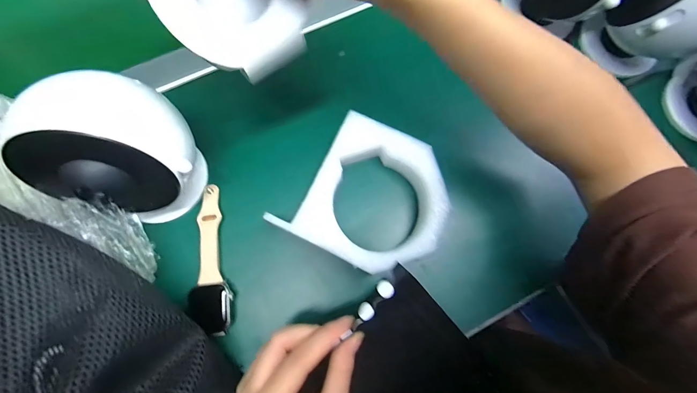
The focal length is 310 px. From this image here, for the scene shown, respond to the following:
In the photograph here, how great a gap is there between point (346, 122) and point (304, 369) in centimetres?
19.4

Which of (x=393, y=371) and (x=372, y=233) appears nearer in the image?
(x=372, y=233)

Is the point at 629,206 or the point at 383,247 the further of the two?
the point at 383,247

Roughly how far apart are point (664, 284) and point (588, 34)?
0.988ft

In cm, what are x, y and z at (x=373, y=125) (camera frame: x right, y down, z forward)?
(2.3, -6.4, 27.8)

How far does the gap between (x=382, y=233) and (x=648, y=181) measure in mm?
192

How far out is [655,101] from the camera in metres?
0.33

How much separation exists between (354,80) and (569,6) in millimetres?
219

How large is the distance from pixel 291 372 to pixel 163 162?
0.520 ft

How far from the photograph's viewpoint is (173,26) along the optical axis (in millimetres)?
160

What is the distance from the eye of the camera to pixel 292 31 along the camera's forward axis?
19.2cm

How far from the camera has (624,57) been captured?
32.5 centimetres

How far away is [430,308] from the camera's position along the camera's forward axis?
0.38 meters

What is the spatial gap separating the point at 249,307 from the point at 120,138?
0.566 ft

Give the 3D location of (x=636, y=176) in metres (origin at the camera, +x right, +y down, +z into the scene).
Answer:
(0.180, -0.012, 0.192)

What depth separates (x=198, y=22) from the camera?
0.17m

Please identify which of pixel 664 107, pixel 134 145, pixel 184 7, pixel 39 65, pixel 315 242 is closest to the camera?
pixel 184 7

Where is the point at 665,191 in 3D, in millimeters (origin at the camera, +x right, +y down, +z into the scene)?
(189, -3, 183)

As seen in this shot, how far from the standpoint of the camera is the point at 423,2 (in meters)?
0.17

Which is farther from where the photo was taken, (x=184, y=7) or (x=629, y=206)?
(x=629, y=206)

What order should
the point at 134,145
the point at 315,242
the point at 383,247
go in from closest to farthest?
the point at 134,145, the point at 315,242, the point at 383,247

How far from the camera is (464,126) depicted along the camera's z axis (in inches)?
14.11

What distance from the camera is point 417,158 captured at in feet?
0.89
